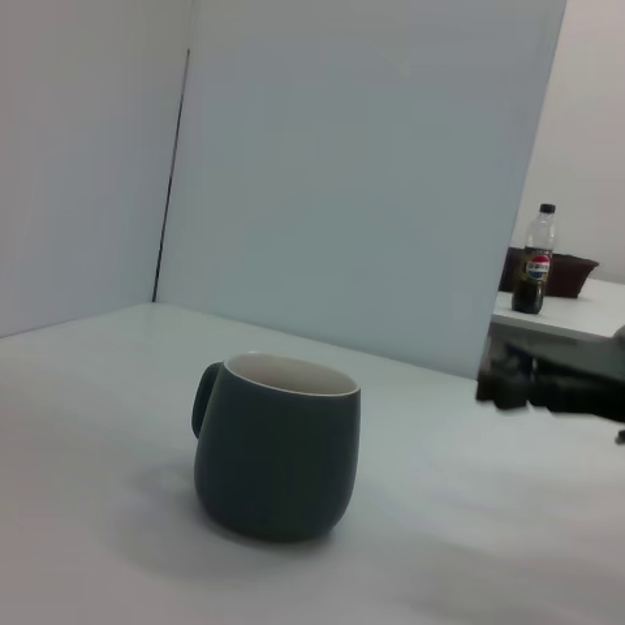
> How wide is the cup from the gripper's point of view?
1. 0.09 meters
2. 0.05 meters
1.
> Find the distance between the bottle and the camera.
1. 2.49 meters
2. 1.13 meters
3. 1.68 meters
3.
> Camera distance of the cup?
1. 0.43 meters
2. 0.61 meters
1.
